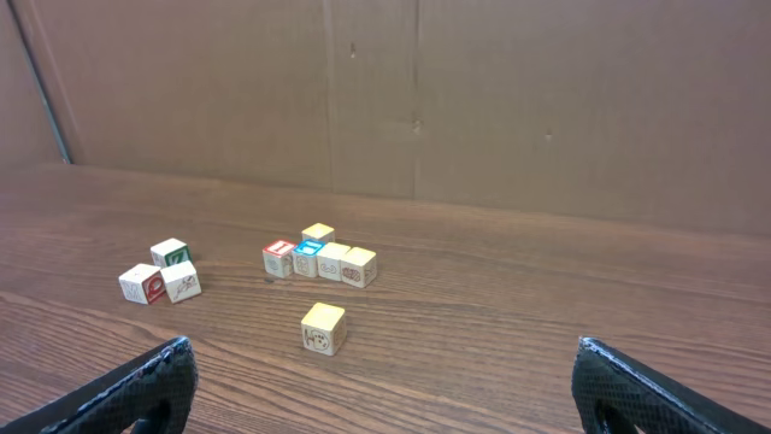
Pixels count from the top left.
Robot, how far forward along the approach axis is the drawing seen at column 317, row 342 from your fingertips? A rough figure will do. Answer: Approx. 19 centimeters.
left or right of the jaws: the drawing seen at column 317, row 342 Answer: Should be left.
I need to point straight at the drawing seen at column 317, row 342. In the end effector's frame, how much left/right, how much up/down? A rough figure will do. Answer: Go 6 centimeters left and 17 centimeters down.
